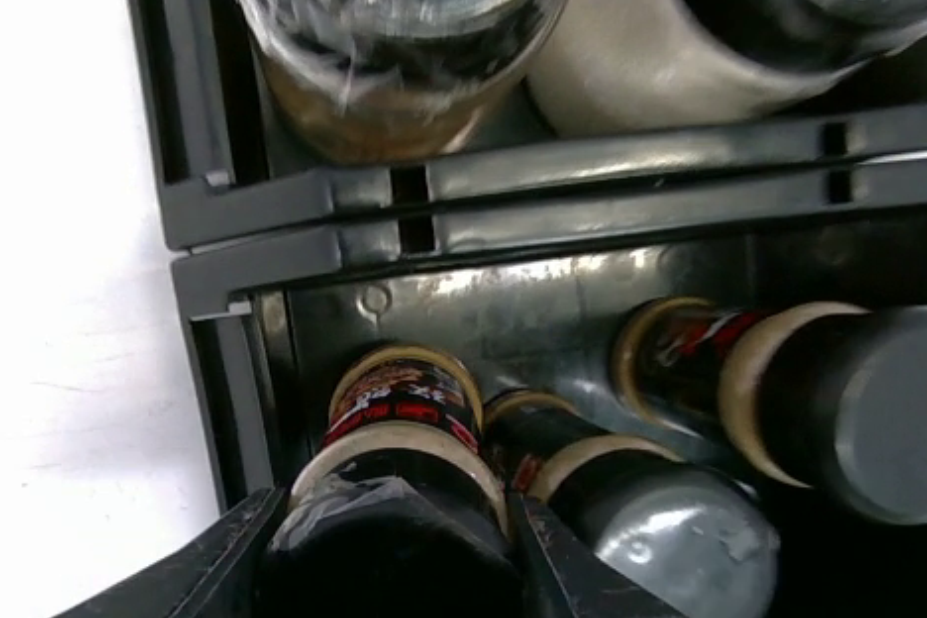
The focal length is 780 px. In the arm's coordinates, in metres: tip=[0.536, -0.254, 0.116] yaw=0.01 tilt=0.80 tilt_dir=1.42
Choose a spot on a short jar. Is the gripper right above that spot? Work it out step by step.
Short jar: pixel (387, 595)
Going straight down, the gripper lands at: (398, 510)
Gap right in the picture ≈ -0.006 m
Gap up in the picture ≈ -0.003 m
Picture right, in the arm's axes = (cos(yaw), sin(yaw)) = (cos(0.01), sin(0.01)) = (1.000, 0.010)
Picture up, in the arm's axes = (-sin(yaw), cos(yaw)) = (-0.010, 1.000)
Move = gap right × picture right + gap up × picture up = -0.006 × (1.000, 0.010) + (-0.003) × (-0.010, 1.000) = (-0.006, -0.003) m
New position = tip + move = (0.536, -0.254) + (-0.006, -0.003) = (0.530, -0.257) m
Length of the move = √((-0.006)² + (-0.003)²) = 0.007 m
Lined up (within 0.02 m)? 0.007 < 0.02, so yes
